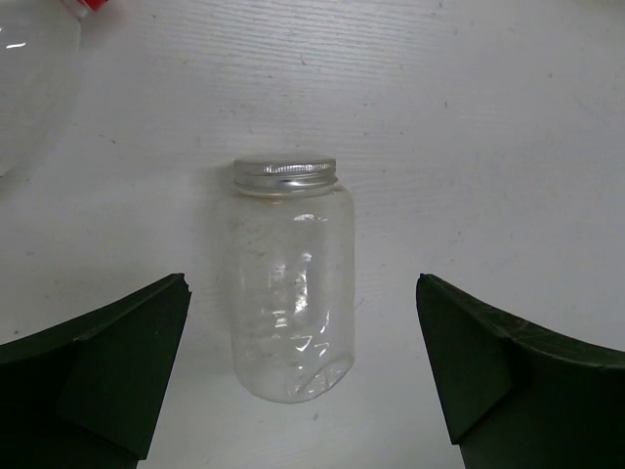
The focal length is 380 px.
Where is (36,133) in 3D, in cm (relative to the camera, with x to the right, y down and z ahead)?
(-14.0, -5.4, 19.0)

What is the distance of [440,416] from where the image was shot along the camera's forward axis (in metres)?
0.331

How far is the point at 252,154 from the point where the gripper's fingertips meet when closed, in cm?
10.3

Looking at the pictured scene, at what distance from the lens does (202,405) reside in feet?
0.855

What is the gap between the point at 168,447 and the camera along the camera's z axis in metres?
0.262

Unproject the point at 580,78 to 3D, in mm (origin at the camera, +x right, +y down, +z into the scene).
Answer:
(192, -117, 274)

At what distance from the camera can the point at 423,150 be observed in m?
0.254

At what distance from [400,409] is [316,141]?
22.8 centimetres

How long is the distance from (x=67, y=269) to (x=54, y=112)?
0.274ft

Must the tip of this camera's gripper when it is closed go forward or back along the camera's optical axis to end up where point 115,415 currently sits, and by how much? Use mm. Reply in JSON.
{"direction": "back", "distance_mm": 52}

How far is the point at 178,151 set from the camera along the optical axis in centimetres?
21.1

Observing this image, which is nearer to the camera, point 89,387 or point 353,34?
point 89,387

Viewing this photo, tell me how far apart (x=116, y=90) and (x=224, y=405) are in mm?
209

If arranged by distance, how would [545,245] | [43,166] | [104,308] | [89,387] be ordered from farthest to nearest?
[545,245]
[43,166]
[104,308]
[89,387]

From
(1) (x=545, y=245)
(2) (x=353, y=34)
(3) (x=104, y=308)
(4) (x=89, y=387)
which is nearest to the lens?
(4) (x=89, y=387)

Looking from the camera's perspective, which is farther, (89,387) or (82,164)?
(82,164)

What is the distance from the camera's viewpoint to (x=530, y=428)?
71 millimetres

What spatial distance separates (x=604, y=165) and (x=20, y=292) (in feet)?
1.368

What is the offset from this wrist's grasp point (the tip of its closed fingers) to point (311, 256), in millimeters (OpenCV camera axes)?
(3, -6, 89)

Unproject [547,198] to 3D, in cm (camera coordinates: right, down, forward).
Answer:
(18.2, -3.2, 29.7)

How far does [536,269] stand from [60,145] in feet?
1.131

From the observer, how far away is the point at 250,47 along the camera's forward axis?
207mm

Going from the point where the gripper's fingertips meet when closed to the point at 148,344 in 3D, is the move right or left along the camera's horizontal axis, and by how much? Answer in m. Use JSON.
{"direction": "left", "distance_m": 0.045}

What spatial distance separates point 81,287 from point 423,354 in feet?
0.806

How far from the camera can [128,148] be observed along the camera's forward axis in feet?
0.668

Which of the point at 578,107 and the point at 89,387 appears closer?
the point at 89,387

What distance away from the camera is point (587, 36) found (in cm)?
26.5
